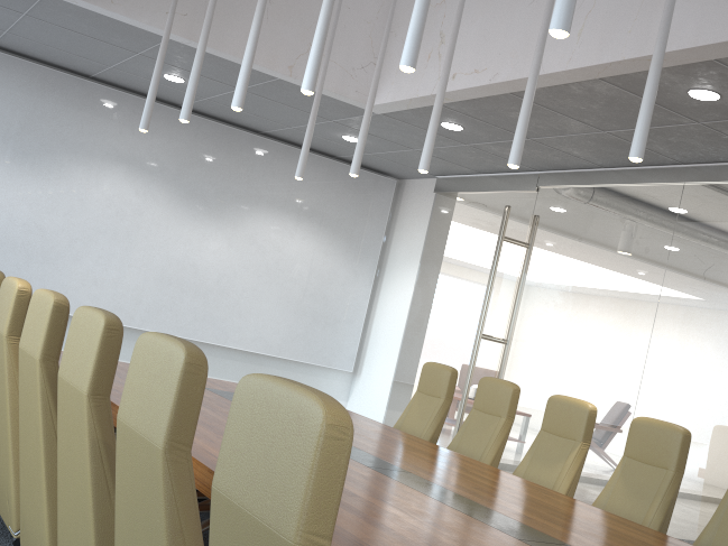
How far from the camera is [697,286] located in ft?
26.1

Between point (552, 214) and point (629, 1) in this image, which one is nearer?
point (629, 1)

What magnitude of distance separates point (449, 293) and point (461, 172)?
137cm

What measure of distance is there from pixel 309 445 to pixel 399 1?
7.66 metres

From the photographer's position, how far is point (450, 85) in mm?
7780

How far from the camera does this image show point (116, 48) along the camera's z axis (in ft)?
30.1

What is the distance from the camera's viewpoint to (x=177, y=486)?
2.41 metres

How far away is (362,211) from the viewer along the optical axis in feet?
40.4

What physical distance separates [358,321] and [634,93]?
20.6ft

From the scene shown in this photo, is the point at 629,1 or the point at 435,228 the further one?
the point at 435,228

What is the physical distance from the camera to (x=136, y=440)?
260 centimetres

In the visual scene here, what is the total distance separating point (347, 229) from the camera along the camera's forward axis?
12.2 metres

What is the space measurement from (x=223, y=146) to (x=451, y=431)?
4.13 m

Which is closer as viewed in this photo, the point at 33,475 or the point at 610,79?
the point at 33,475

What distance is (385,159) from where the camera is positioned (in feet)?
38.0

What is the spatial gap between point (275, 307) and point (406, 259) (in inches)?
66.9

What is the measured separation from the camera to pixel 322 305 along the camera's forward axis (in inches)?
478

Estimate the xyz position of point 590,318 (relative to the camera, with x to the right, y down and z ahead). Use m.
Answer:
(2.07, 0.42, 8.97)

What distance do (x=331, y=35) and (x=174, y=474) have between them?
6456 millimetres

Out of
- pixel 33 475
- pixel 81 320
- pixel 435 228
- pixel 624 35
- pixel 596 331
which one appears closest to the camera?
pixel 81 320

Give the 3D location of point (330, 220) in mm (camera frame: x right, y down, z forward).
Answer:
(-404, -639, 12132)

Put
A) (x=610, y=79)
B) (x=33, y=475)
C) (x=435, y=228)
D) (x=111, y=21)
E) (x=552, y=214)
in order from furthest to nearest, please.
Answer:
(x=435, y=228) > (x=552, y=214) > (x=111, y=21) > (x=610, y=79) > (x=33, y=475)

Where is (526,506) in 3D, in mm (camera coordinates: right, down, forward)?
(764, 1096, 4620)
